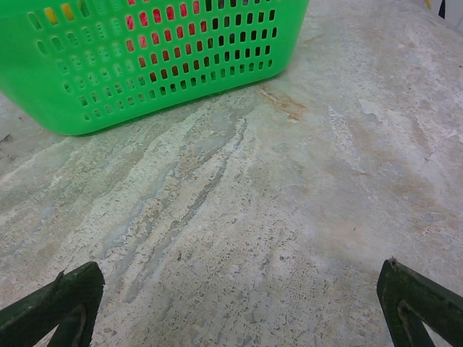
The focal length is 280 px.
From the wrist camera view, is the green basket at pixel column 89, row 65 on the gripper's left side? yes
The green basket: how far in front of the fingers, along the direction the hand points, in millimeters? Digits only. 91
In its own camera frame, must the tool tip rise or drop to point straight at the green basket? up
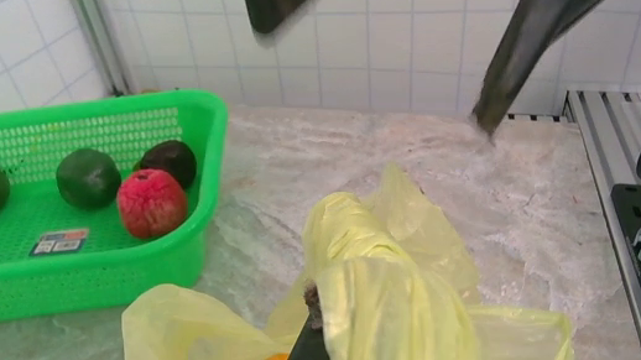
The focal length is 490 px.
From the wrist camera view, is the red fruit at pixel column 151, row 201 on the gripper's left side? yes
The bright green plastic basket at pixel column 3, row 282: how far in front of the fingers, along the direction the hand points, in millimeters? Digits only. 223
